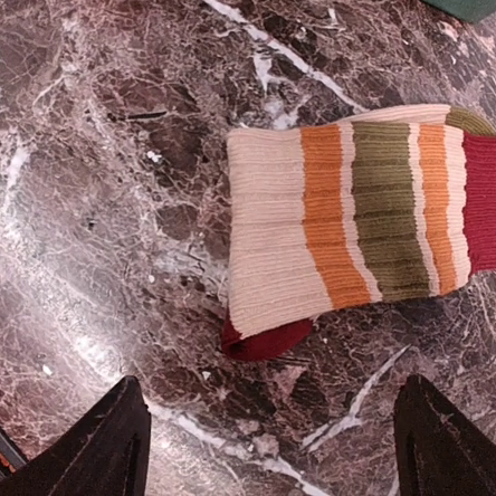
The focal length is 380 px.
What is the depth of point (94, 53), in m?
0.15
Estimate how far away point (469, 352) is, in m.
0.19
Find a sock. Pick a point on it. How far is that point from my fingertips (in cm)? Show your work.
Where the fingertips would meet: at (271, 421), depth ≈ 9.4 cm
Sock: at (375, 208), depth ≈ 16.6 cm
Forward = object depth − fingertip depth = 16.6 − 9.4 = 7.2 cm
Right of the fingertips ≈ 4.6 cm
Down from the fingertips ≈ -6.0 cm
Distance = √(forward² + right² + down²) = √(7.2² + 4.6² + (-6.0)²) = 10.4 cm
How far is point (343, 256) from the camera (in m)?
0.16
